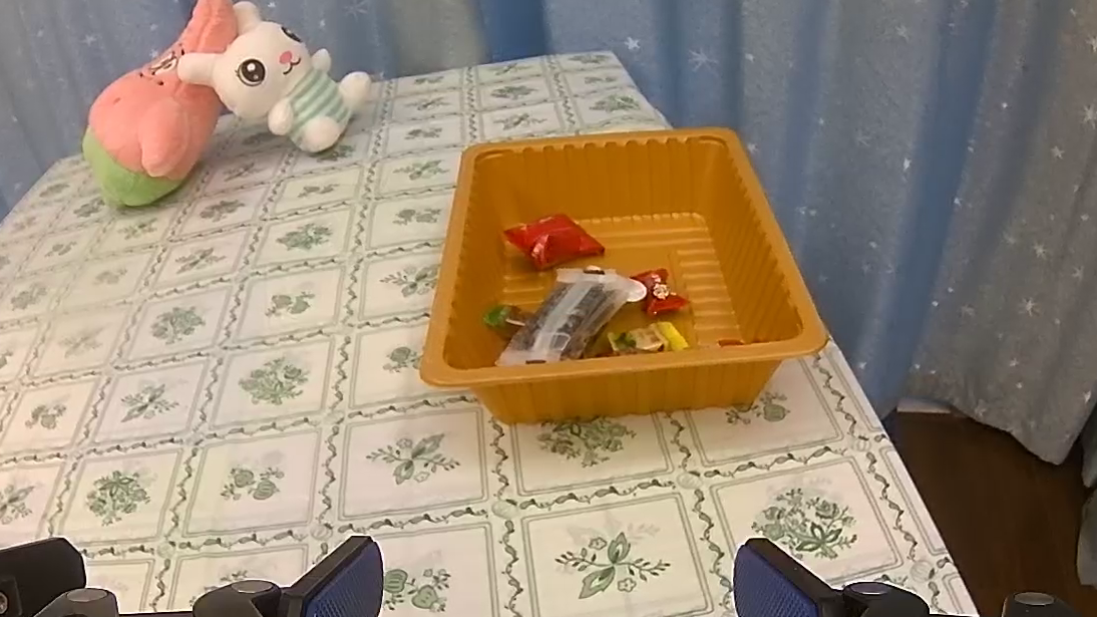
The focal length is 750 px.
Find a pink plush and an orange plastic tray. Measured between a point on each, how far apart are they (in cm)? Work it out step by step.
Pink plush: at (150, 127), depth ≈ 62.7 cm
Orange plastic tray: at (674, 200), depth ≈ 58.2 cm
Difference across the image ≈ 49.7 cm
Depth difference = 62.7 − 58.2 = 4.5 cm
Distance = √(difference across the image² + depth difference²) = √(49.7² + 4.5²) = 49.9 cm
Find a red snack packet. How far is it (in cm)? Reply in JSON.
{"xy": [552, 240], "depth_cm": 53.1}
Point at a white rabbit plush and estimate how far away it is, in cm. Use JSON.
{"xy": [268, 77], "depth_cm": 67.0}
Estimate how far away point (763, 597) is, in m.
0.114
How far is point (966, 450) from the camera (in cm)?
131.8
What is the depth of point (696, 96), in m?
0.995
